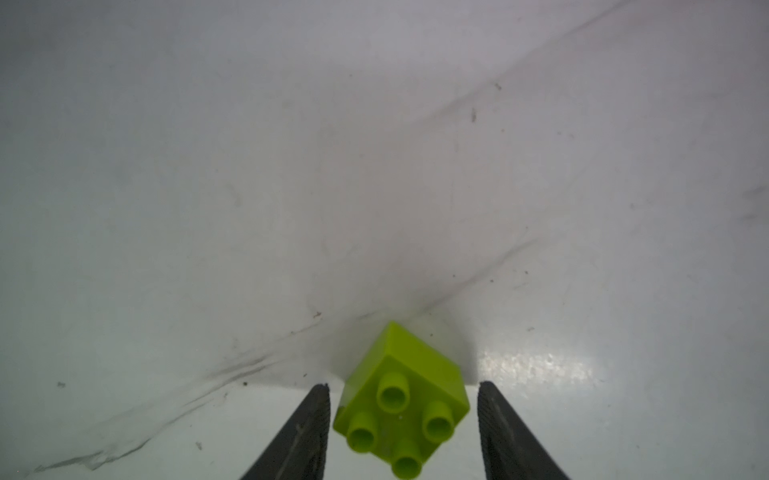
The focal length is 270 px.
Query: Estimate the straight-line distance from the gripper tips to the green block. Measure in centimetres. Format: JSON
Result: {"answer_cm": 2.9}
